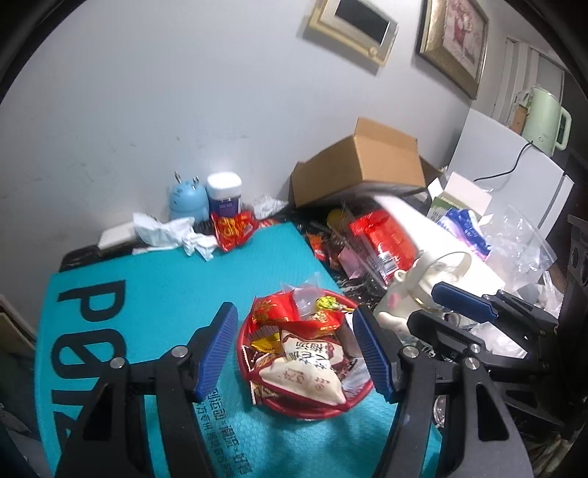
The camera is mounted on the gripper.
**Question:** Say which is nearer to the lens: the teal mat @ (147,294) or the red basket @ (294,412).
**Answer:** The red basket

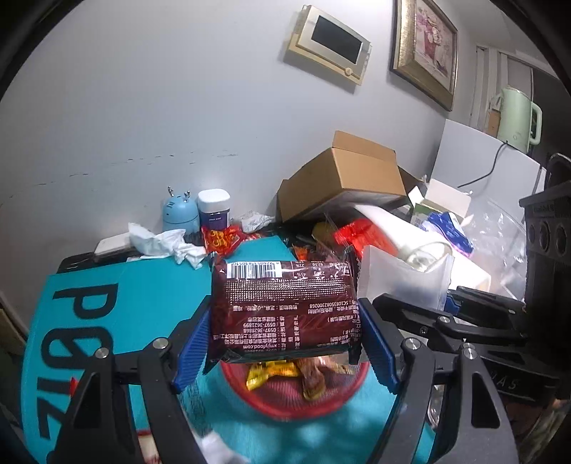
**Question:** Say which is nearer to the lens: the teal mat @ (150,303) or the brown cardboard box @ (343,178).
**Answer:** The teal mat

